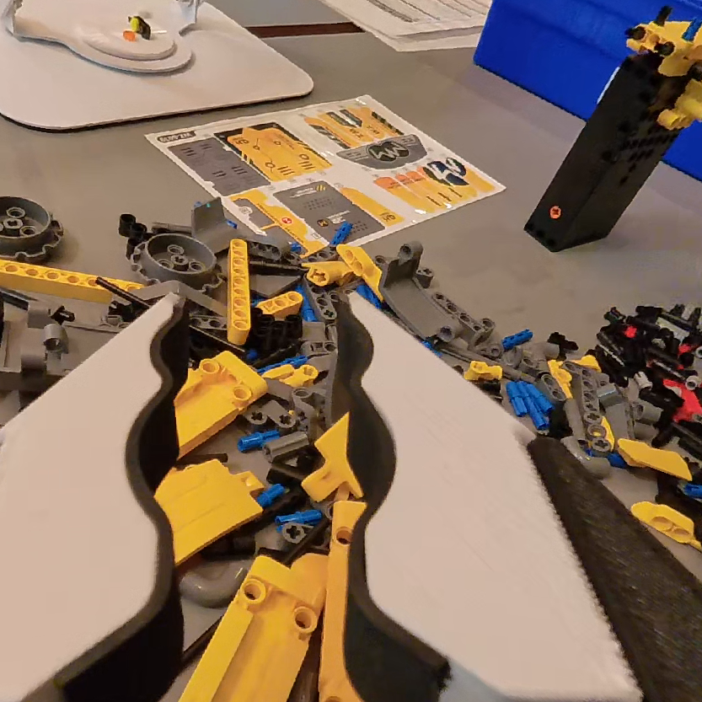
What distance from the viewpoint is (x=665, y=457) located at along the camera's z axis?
29.5cm

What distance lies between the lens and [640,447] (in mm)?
290

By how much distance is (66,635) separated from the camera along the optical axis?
0.064m

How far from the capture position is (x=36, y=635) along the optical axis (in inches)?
2.51

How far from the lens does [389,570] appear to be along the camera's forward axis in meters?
0.076

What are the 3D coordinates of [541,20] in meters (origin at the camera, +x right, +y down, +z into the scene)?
(0.144, -0.261, 0.575)

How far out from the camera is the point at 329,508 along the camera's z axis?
0.227 metres

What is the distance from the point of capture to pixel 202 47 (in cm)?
47.1

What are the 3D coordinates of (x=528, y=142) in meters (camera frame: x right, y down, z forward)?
(0.124, -0.151, 0.526)

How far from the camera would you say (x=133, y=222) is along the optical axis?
0.301 m

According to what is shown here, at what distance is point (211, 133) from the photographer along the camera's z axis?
39.9 centimetres
